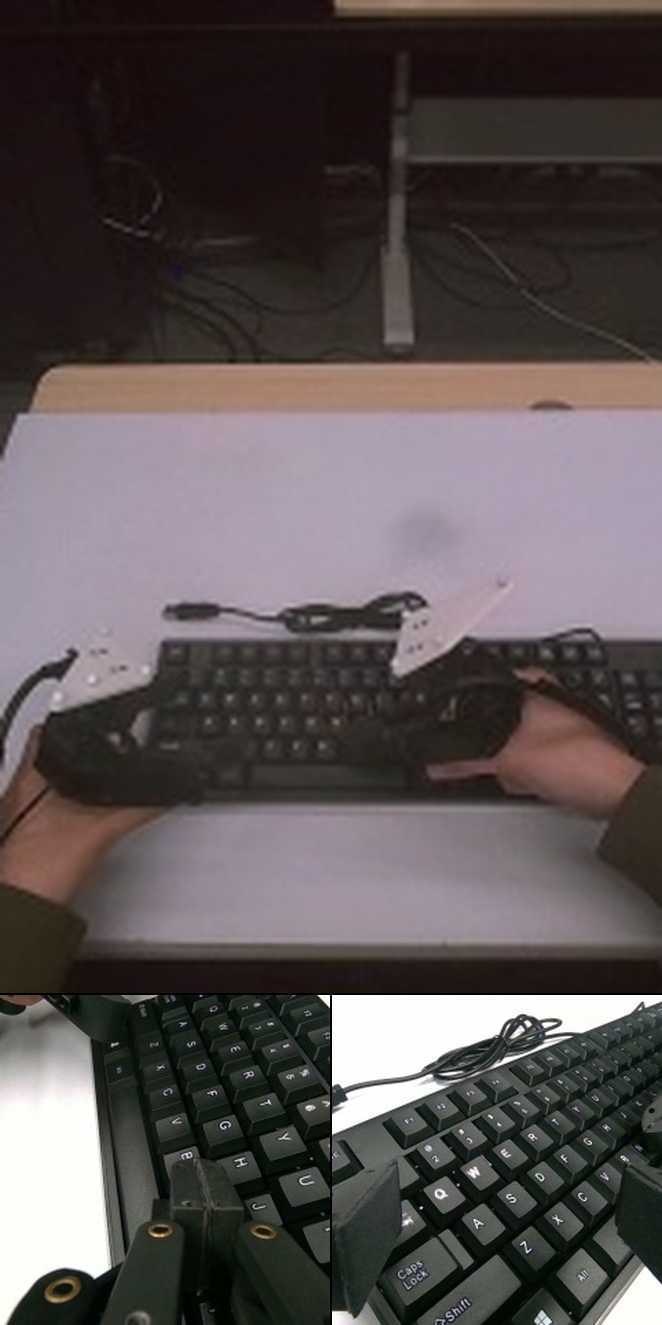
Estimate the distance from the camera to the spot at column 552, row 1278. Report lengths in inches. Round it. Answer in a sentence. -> From where the picture was taken, the spot at column 552, row 1278 is about 4 inches away.
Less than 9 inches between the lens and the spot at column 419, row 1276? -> Yes
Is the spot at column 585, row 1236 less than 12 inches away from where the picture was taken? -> Yes
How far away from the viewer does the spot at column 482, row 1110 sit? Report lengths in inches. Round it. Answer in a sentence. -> From the lens, the spot at column 482, row 1110 is about 6 inches away.
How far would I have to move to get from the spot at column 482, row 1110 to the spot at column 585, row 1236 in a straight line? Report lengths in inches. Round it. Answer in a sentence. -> A straight line from the spot at column 482, row 1110 to the spot at column 585, row 1236 would be 3 inches long.
